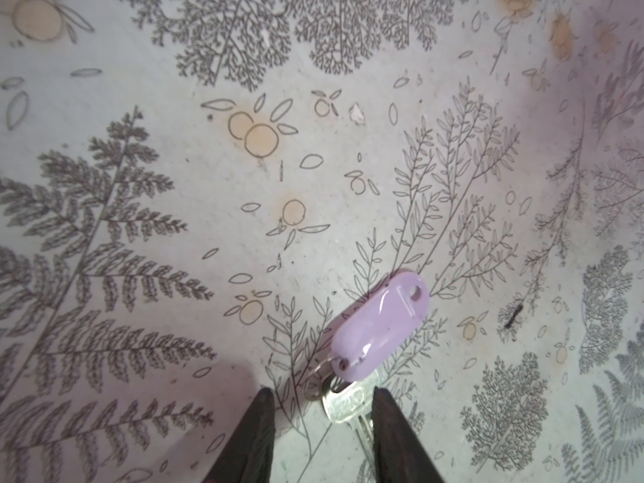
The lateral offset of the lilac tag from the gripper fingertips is 22 mm to the right.
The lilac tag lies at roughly 112 mm from the camera.
